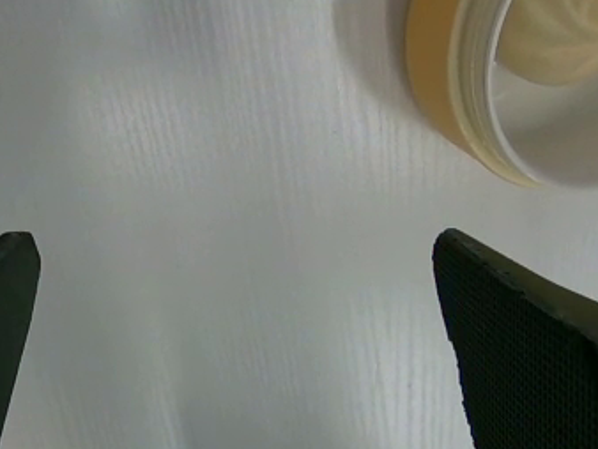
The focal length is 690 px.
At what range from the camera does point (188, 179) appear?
266 mm

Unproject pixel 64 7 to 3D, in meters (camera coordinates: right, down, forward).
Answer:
(-0.079, -0.073, 0.222)

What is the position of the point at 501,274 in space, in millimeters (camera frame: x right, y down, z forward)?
(33, 8, 120)

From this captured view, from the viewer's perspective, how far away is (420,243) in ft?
1.048

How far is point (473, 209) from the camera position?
0.321 meters

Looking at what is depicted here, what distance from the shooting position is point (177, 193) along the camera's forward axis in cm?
26.7

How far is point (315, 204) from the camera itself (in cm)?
29.1

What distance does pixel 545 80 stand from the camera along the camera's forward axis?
0.845 ft

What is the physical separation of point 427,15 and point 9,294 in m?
0.181

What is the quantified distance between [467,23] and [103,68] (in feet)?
0.412

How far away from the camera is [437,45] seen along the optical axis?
9.62 inches

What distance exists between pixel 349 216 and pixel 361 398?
101 mm

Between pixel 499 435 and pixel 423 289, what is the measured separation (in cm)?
21.3

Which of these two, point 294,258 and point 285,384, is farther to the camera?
point 285,384

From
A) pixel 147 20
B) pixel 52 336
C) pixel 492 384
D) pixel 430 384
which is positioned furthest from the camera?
pixel 430 384

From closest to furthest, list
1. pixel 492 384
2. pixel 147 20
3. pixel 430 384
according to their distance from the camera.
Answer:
1. pixel 492 384
2. pixel 147 20
3. pixel 430 384

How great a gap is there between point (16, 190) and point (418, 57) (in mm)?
156

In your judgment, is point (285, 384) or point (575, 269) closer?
point (285, 384)

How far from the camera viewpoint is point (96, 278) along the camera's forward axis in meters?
0.270

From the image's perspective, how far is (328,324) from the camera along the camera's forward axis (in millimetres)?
321

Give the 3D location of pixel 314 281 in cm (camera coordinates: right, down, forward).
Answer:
(0.6, 2.4, 30.8)

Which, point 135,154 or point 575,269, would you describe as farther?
point 575,269

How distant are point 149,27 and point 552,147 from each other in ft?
0.542
